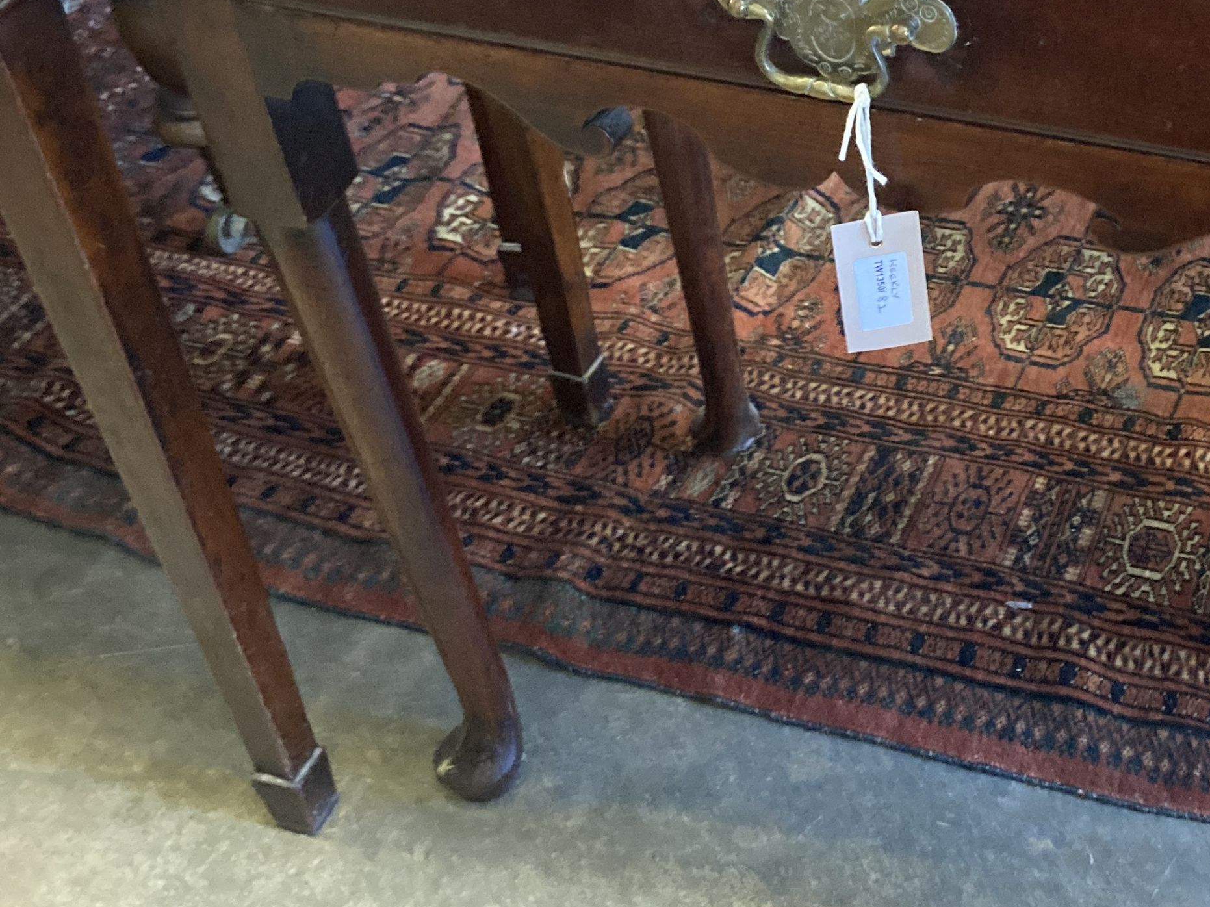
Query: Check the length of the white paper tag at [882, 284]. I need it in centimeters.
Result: 5.4 cm
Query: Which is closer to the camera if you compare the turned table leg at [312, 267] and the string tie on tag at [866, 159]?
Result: the string tie on tag
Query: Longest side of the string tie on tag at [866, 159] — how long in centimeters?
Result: 6.2 cm
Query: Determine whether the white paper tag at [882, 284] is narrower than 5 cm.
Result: yes
